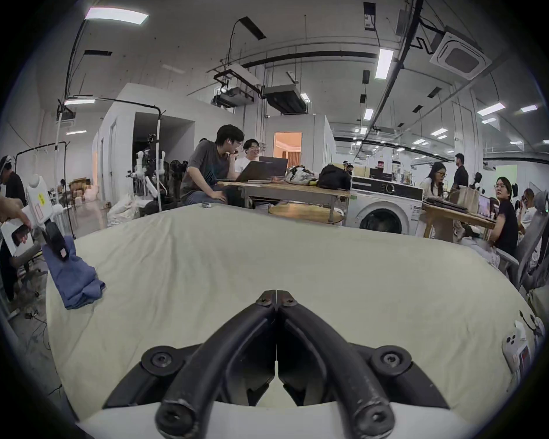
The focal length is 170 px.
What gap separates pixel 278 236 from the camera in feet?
2.193

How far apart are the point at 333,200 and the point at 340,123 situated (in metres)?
7.497

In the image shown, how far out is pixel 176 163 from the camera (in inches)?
156.55

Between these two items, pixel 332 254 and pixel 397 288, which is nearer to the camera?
pixel 397 288

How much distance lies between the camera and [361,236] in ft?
2.367

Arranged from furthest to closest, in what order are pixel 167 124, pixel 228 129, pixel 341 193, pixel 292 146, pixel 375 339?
pixel 292 146
pixel 167 124
pixel 228 129
pixel 341 193
pixel 375 339

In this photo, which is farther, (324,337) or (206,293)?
(206,293)

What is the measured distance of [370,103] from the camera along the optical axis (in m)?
5.546

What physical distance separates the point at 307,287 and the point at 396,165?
1293 millimetres

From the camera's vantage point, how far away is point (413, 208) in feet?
3.021

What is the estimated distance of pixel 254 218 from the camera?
90.7 cm

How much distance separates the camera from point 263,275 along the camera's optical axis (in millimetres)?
402

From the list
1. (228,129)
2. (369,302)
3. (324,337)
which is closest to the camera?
(324,337)

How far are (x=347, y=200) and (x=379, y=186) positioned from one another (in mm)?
265

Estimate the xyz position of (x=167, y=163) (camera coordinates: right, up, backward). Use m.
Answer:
(-3.161, 1.639, -4.038)

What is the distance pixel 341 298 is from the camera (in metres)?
0.323

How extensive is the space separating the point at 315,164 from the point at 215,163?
4984 mm

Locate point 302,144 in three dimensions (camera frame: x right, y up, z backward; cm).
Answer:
(102.4, 276.6, -563.4)

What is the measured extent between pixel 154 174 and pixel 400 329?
3.319m

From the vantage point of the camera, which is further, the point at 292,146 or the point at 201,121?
the point at 292,146

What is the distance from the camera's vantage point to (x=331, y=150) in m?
6.740

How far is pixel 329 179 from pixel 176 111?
4.629 metres

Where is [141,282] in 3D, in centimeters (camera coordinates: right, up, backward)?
(-32.4, -15.4, -30.0)
